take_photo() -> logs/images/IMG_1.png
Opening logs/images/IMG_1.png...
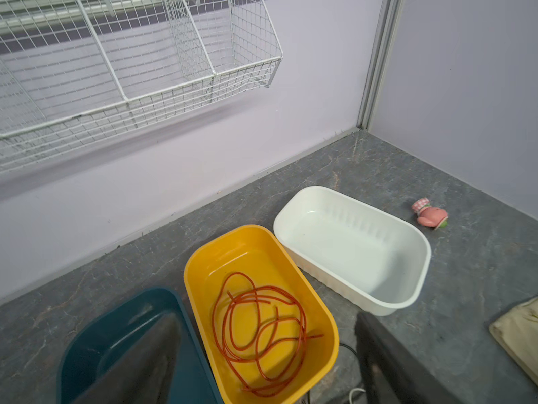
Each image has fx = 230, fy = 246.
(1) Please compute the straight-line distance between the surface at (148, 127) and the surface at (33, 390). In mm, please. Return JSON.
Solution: {"estimate_mm": 427}
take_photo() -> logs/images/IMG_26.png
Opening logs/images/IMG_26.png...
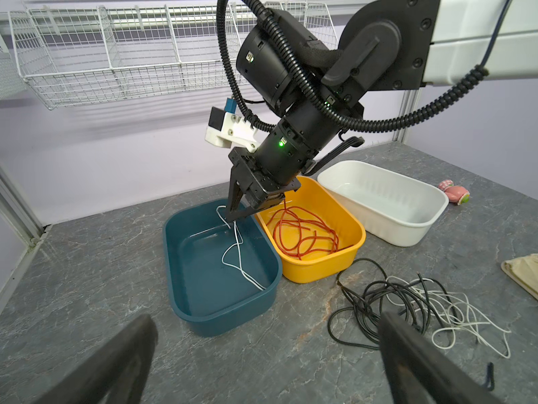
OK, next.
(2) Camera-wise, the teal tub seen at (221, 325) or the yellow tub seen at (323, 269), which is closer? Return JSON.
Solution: {"estimate": "teal tub"}
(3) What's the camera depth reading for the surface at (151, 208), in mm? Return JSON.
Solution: {"estimate_mm": 585}
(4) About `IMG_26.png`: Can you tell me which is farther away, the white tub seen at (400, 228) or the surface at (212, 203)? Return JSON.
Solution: {"estimate": "surface at (212, 203)"}
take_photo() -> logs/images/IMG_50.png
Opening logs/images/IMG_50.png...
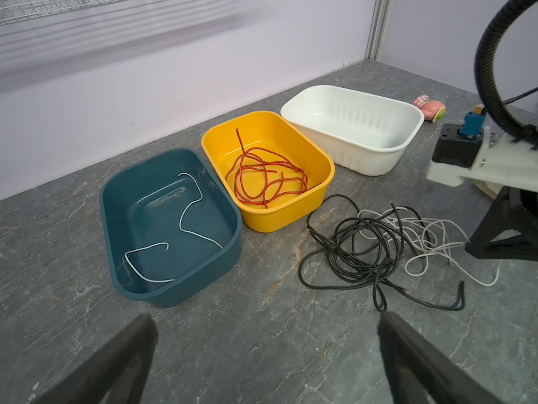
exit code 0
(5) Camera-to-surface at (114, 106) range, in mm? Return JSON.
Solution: {"estimate_mm": 509}
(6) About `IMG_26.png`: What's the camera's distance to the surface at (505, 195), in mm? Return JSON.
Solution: {"estimate_mm": 575}
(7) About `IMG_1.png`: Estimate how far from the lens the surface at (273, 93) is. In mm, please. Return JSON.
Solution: {"estimate_mm": 551}
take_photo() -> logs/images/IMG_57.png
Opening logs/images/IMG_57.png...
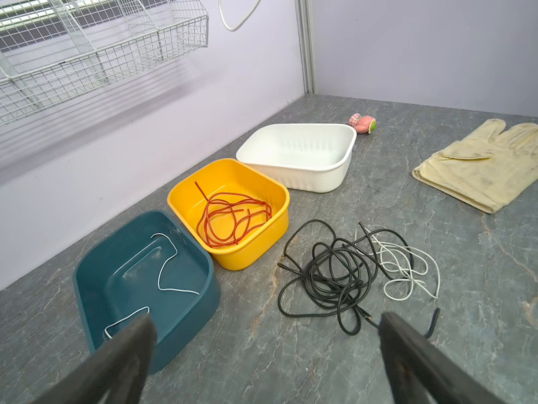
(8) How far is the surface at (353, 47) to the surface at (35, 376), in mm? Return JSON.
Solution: {"estimate_mm": 988}
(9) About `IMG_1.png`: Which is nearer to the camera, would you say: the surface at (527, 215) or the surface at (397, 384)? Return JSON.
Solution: {"estimate": "surface at (397, 384)"}
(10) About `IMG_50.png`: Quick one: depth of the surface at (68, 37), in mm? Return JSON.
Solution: {"estimate_mm": 412}
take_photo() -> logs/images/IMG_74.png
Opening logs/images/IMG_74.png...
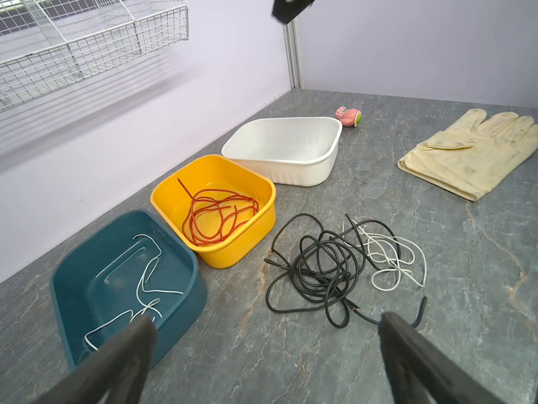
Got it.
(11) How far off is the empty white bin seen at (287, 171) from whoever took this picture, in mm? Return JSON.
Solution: {"estimate_mm": 429}
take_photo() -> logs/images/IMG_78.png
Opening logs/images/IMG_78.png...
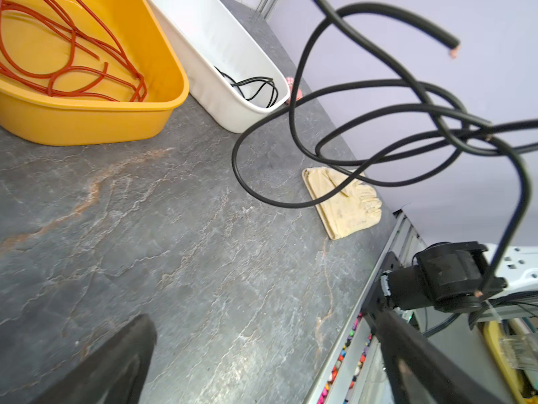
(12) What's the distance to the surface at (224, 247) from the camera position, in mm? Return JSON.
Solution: {"estimate_mm": 259}
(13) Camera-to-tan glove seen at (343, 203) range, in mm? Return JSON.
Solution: {"estimate_mm": 461}
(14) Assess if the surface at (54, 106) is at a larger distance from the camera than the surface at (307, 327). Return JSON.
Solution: {"estimate": false}
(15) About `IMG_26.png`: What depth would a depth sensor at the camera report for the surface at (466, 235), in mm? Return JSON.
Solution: {"estimate_mm": 471}
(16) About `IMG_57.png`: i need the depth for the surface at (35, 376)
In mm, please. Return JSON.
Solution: {"estimate_mm": 321}
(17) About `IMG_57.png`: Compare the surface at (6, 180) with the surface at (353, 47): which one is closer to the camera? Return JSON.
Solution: {"estimate": "surface at (6, 180)"}
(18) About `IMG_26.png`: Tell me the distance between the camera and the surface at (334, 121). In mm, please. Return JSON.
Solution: {"estimate_mm": 209}
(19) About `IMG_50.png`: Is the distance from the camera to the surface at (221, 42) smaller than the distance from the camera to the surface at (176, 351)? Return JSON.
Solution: {"estimate": false}
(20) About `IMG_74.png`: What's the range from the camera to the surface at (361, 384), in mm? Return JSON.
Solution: {"estimate_mm": 232}
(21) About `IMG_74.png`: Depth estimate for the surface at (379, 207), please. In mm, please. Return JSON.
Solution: {"estimate_mm": 380}
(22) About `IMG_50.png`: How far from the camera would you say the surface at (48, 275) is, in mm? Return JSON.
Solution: {"estimate_mm": 341}
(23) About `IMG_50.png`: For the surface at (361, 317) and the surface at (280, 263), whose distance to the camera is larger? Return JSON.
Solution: {"estimate": "surface at (280, 263)"}
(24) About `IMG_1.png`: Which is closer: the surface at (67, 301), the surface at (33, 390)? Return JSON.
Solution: {"estimate": "surface at (33, 390)"}
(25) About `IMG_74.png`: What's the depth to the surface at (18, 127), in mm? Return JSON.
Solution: {"estimate_mm": 430}
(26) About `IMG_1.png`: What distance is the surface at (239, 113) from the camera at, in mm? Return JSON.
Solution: {"estimate_mm": 530}
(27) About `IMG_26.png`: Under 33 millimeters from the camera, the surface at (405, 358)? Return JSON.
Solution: {"estimate": false}
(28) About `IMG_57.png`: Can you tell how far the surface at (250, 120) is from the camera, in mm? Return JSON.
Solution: {"estimate_mm": 787}
